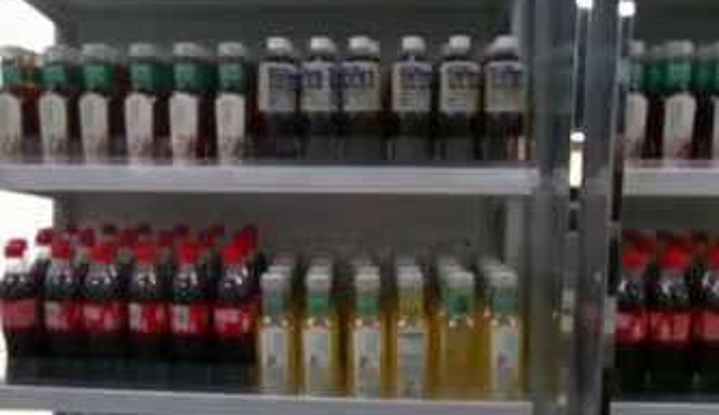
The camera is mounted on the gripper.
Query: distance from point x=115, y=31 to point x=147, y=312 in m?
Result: About 0.64m apart.
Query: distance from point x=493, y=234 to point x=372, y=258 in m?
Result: About 0.29m apart.
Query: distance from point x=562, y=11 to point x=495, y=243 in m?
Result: About 0.51m apart.
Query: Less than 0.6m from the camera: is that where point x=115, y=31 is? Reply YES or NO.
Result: NO.
